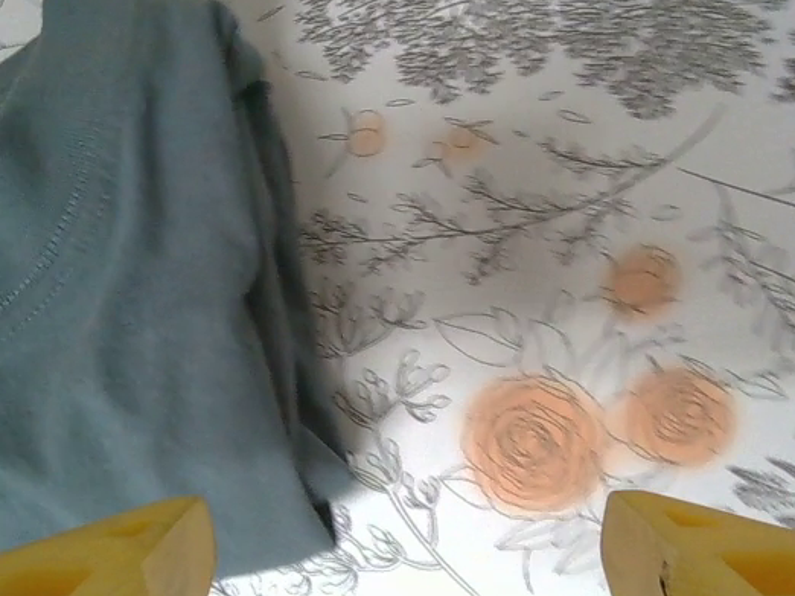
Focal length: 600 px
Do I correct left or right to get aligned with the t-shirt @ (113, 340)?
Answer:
Left, that's it.
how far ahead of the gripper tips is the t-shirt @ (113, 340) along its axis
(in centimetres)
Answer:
Roughly 5.8 centimetres ahead of the tips.
